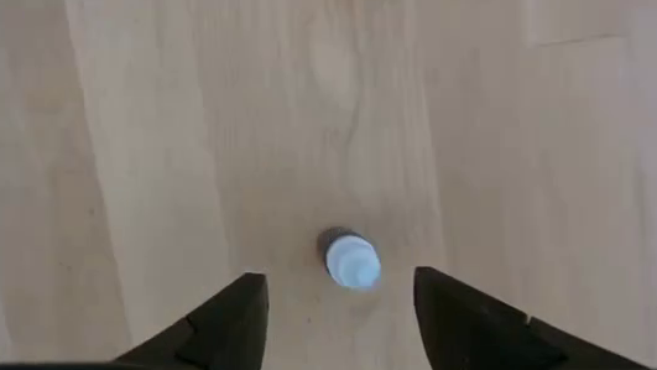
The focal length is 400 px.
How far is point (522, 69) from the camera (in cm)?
16.7
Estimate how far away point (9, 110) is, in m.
0.15
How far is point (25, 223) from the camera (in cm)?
15.5
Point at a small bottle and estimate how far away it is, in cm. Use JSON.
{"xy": [347, 250], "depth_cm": 13.0}
